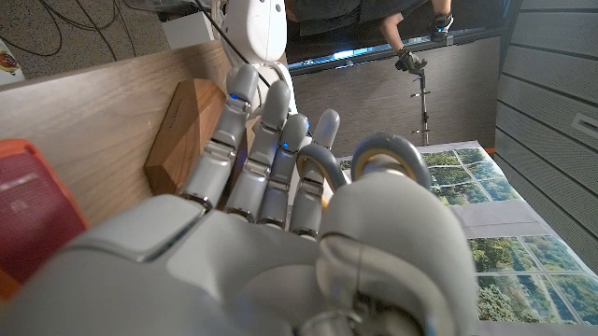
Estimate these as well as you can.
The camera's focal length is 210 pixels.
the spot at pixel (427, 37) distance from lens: 5.4ft
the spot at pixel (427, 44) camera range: 5.5ft
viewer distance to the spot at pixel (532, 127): 4.9ft
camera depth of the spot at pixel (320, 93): 6.2ft
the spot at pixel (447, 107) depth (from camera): 5.9ft
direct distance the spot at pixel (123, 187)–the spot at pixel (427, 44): 7.0ft
